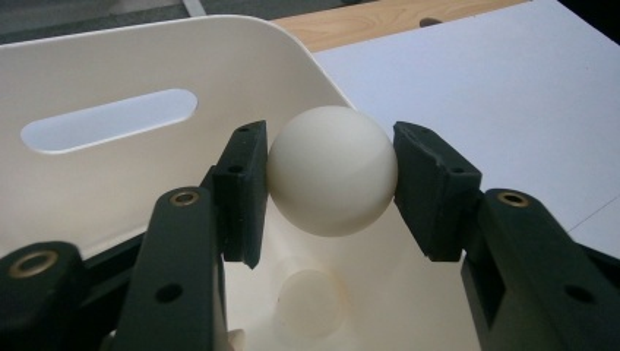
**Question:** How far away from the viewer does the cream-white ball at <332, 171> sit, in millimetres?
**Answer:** It's 100 millimetres away.

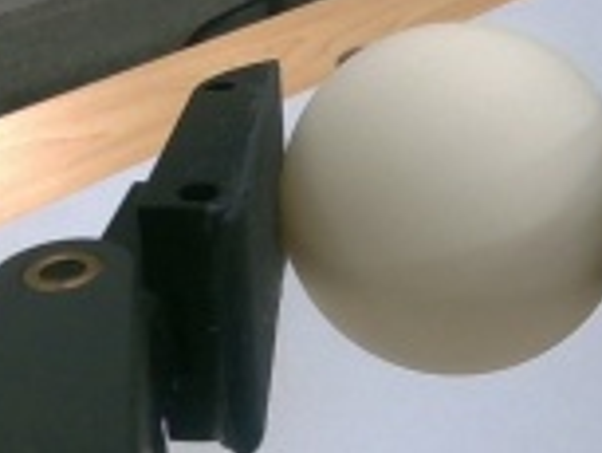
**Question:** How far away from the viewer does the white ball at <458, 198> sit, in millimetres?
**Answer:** It's 98 millimetres away.

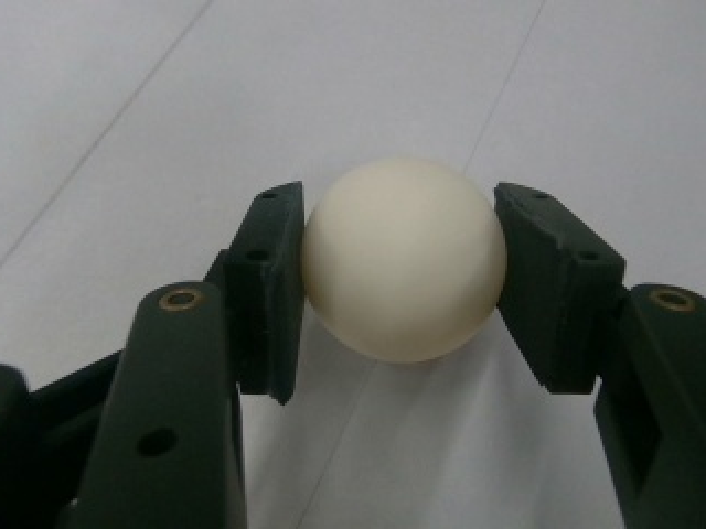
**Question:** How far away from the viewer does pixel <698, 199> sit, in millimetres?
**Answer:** It's 129 millimetres away.

